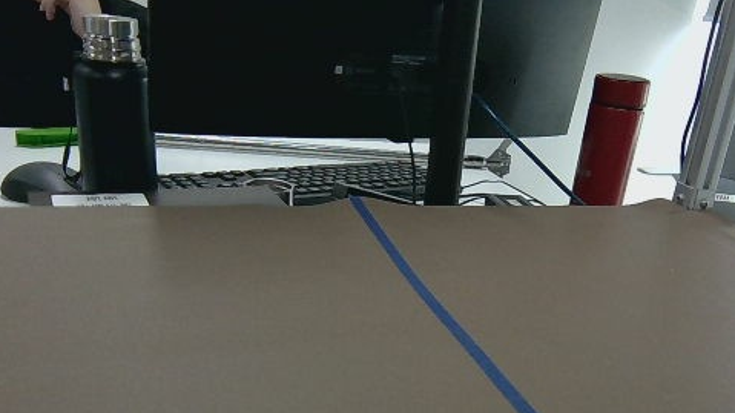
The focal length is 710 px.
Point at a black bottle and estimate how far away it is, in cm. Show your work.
Location: (117, 148)
Edge pixels: (104, 14), (120, 191)
Span in the image = sqrt((120 - 104)^2 + (191 - 14)^2) = 178 px
True span ≈ 16.1 cm
Distance from the camera = focal length * true span / span in the image = 710 * 16.1 / 178 = 64.2 cm
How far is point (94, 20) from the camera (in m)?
0.633
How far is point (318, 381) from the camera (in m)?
0.367
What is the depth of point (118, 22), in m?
0.641
